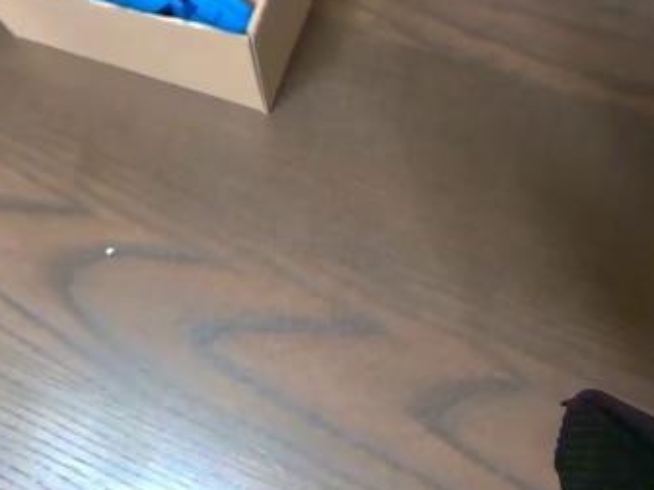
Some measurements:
Q: How far away does the surface at [236, 168] sit from the point where this was shot? In centimeters, please. Leave out the unit.
A: 40.0
Q: For the log: distance between the surface at [236, 168] and the surface at [178, 323]? In centimeters, please. Leave out the unit.
A: 10.4
Q: Work out how far the surface at [20, 397] is from the camera's viewpoint. In centimeters, please. Leave out the unit.
A: 37.0
Q: How far from the camera would you say the surface at [544, 419] is? In centimeters, please. Leave out the unit.
A: 37.4
Q: How far away does the surface at [296, 96] sit from the point where this was shot? In centimeters, please. Leave out the unit.
A: 40.9
Q: Does the gap between the lens and the surface at [178, 323] exceed 76 centimetres? Reply YES or NO.
A: NO
Q: What distance separates the surface at [129, 158] from the camera? In centimeters, please. Leave out the unit.
A: 40.0
